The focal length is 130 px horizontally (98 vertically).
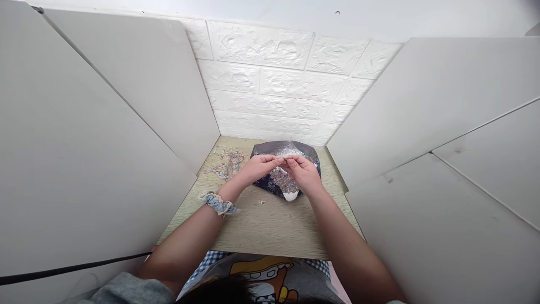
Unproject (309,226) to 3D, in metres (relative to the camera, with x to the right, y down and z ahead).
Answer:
(0.089, 0.211, 0.289)

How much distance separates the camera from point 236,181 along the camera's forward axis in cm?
24.8

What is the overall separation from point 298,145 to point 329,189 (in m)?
0.193

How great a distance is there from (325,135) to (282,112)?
0.616ft

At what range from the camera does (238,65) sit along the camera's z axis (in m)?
0.294

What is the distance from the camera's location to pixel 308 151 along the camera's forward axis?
0.459 m

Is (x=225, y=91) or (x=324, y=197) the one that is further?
(x=225, y=91)

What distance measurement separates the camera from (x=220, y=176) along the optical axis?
361mm

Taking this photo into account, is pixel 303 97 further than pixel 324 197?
Yes

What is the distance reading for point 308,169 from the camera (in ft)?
0.900

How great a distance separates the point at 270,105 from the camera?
375mm

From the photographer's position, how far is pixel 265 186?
33.8 centimetres

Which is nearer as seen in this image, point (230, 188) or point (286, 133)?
point (230, 188)

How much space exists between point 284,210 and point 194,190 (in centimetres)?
22.4

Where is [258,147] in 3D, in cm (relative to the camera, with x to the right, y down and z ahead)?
(-3.1, -2.0, 43.0)

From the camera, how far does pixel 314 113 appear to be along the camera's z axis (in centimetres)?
38.9

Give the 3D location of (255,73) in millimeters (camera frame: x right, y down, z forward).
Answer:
(-28, -239, 306)

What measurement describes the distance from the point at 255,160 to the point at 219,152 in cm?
20.4

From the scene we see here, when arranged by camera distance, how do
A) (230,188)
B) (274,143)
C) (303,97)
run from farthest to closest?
1. (274,143)
2. (303,97)
3. (230,188)

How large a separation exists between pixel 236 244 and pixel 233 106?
431mm

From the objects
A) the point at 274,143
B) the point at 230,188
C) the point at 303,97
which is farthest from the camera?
the point at 274,143

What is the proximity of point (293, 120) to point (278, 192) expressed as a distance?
280 mm

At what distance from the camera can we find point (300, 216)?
304 millimetres
